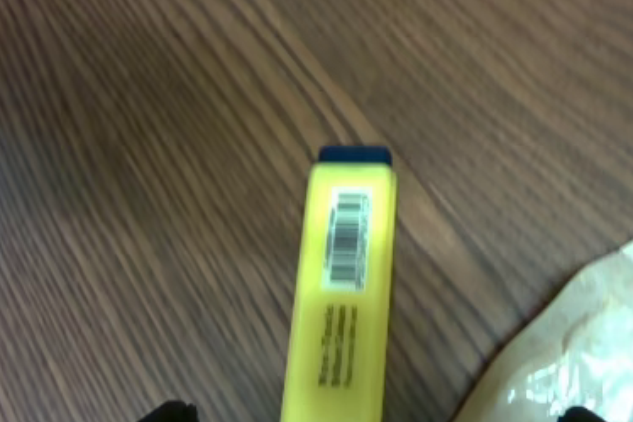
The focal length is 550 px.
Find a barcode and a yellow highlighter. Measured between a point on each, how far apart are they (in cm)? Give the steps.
Barcode: pixel (346, 241), depth ~ 14.8 cm
Yellow highlighter: pixel (335, 377), depth ~ 13.5 cm
Gap across the image ~ 3.3 cm
Depth gap = 14.8 - 13.5 = 1.3 cm
Total distance = sqrt(gap across the image**2 + depth gap**2) = sqrt(3.3**2 + 1.3**2) = 3.5 cm
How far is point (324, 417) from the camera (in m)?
0.131
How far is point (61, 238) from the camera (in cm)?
17.3
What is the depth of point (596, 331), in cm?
13.3
